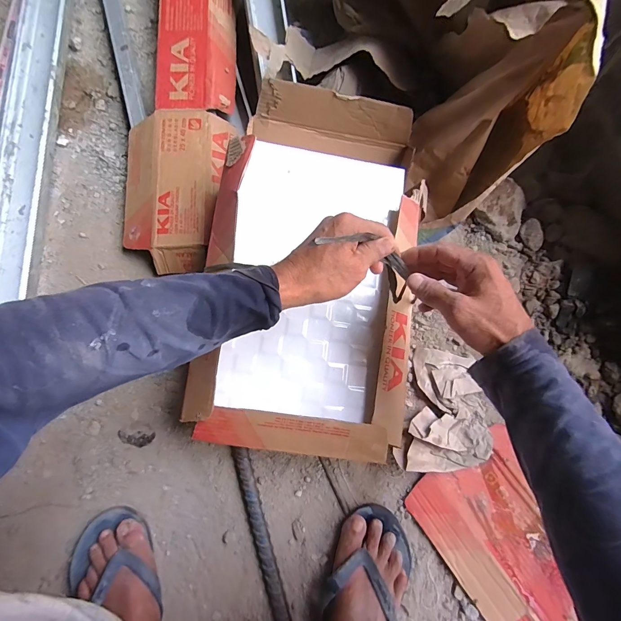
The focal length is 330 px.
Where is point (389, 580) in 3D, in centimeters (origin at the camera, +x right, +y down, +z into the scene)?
(10.6, 36.4, 45.0)

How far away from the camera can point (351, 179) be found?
1.746ft

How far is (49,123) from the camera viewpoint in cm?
60.4

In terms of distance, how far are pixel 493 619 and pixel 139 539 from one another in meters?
0.512

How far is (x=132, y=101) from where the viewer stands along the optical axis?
63.1 cm

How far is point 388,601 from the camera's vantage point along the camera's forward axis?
1.439 feet

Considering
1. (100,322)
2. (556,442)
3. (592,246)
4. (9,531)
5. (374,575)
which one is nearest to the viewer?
(100,322)

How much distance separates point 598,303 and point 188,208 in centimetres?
71.2

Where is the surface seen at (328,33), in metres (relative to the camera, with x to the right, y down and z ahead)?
(0.039, -0.599, 0.721)

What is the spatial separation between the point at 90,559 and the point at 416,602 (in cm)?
46.8

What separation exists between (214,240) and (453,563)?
0.576 m

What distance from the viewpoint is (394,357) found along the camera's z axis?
457 millimetres

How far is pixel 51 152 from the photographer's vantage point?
620mm

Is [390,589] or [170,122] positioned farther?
[170,122]

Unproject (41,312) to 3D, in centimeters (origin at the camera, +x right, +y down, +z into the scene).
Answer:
(-17.2, 0.1, 21.3)

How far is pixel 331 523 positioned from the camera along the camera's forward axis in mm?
501

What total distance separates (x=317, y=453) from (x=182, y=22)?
80.2 cm

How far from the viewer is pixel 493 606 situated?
47.5cm

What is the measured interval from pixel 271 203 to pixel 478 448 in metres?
0.475

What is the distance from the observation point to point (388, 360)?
1.469ft

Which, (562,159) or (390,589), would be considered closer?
(390,589)

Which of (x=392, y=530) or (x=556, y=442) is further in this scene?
(x=392, y=530)

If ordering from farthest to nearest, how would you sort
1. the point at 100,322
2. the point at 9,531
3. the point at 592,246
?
1. the point at 592,246
2. the point at 9,531
3. the point at 100,322
